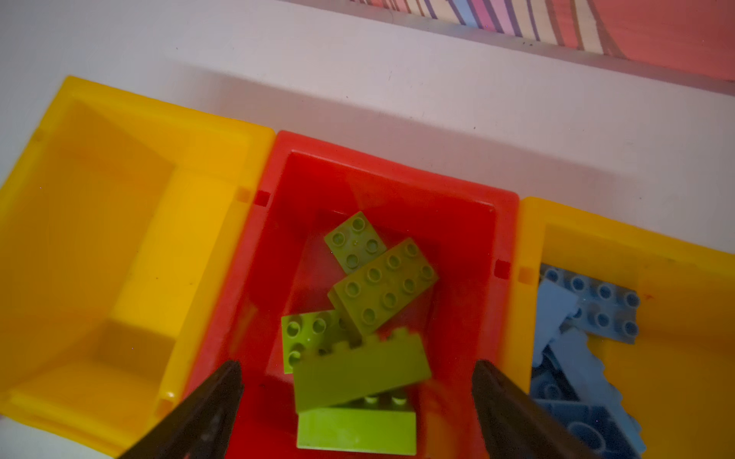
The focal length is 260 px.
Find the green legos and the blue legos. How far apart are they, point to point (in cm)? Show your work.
Green legos: at (384, 286), depth: about 15.2 cm
Blue legos: at (576, 358), depth: about 14.1 cm
Offset in the image plane: about 11.0 cm
Depth offset = 15.2 - 14.1 = 1.1 cm
Straight-line distance = sqrt(offset in the image plane^2 + depth offset^2) = sqrt(11.0^2 + 1.1^2) = 11.1 cm
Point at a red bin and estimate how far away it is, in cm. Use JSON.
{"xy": [397, 178], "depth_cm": 12.1}
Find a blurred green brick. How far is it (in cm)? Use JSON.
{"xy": [362, 373], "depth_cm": 13.7}
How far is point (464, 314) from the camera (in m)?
0.127
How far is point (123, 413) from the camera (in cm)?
14.2
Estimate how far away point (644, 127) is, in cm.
21.1
